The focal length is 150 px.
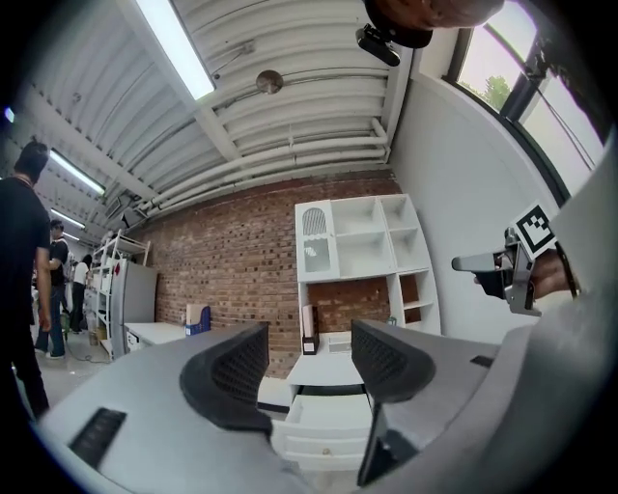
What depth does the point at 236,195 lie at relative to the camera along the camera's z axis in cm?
182.1

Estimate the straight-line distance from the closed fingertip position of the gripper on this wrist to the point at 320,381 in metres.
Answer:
0.685

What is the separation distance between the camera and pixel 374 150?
1.336 metres

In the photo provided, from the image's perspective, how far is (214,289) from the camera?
143.1 cm

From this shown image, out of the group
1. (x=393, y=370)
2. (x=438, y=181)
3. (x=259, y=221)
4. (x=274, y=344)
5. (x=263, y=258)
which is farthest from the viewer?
(x=259, y=221)

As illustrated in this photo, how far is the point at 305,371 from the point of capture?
0.608 meters

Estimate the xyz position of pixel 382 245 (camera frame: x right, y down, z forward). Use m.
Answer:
(0.598, -0.006, 1.113)

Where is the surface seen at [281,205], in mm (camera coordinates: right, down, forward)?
(-325, -469, 1638)

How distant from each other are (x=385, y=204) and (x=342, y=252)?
23.39 inches

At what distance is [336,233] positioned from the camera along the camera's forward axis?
1348 millimetres

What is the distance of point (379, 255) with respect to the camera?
121.2 centimetres

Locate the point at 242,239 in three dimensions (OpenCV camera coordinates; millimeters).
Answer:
(-759, -74, 1571)

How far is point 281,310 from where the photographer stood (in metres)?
1.277

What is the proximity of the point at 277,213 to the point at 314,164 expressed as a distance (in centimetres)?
71.8

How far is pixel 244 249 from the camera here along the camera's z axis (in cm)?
152.7

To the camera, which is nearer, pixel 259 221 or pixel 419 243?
pixel 419 243

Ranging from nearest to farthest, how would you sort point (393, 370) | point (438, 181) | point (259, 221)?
point (393, 370)
point (438, 181)
point (259, 221)

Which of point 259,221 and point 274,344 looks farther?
point 259,221

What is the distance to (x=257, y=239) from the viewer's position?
1.541 m

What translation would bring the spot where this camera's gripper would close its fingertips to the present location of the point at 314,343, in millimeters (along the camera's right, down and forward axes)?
(23, 583, 742)

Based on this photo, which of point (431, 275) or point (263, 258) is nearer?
point (431, 275)

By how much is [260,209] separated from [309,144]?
0.915 m

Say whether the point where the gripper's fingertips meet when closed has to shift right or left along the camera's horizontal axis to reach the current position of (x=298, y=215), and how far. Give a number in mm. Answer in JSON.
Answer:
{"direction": "left", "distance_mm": 96}

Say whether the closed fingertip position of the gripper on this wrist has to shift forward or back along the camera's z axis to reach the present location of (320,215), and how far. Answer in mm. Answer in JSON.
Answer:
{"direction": "forward", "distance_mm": 1042}

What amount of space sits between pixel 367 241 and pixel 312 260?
54.2 cm

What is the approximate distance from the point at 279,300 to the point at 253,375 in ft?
4.383

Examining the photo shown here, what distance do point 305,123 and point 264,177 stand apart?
2.624 ft
